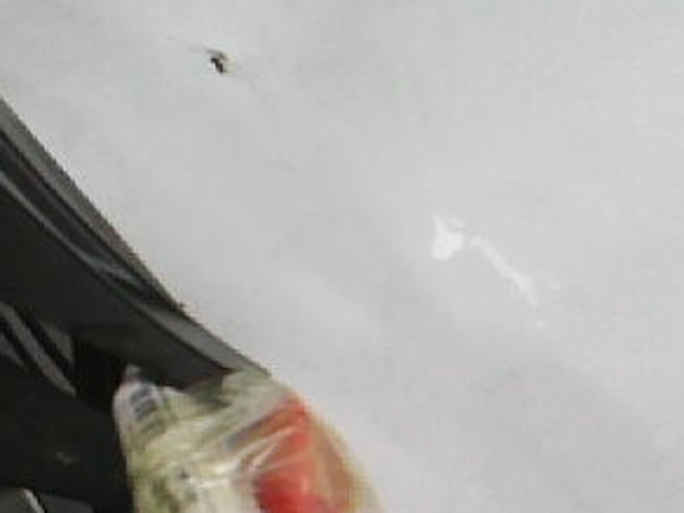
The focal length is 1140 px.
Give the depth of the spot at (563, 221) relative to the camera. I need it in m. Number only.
0.270
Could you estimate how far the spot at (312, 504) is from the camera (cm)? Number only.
13.6
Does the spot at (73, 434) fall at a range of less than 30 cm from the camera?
Yes
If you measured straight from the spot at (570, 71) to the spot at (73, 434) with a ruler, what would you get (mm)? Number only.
162
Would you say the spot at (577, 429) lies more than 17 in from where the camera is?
No
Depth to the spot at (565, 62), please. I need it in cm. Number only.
28.1
